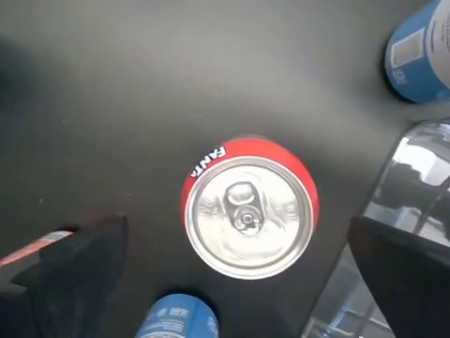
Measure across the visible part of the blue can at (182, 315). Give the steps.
Actual span ~ 5.8 cm
Edges: (146, 315), (216, 315)
Span in the image = 216 - 146 = 70 px
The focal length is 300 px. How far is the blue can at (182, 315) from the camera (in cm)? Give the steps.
Distance from the camera = focal length * actual span / span in the image = 300 * 5.8 / 70 = 24.9 cm
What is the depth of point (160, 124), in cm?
25.2
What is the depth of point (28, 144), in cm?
27.1
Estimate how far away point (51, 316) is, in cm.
6.5
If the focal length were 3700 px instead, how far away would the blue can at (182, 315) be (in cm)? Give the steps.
Distance from the camera = focal length * actual span / span in the image = 3700 * 5.8 / 70 = 306.6 cm
